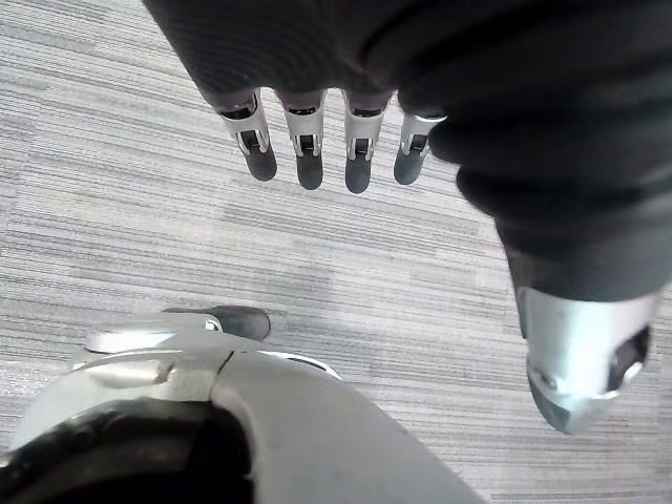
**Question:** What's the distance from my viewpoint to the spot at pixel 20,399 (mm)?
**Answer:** About 480 millimetres from the camera.

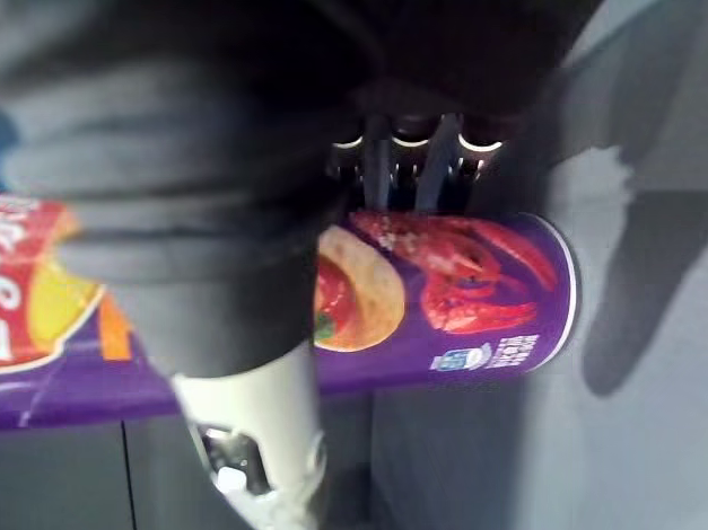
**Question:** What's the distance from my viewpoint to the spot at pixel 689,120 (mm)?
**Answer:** About 101 millimetres from the camera.

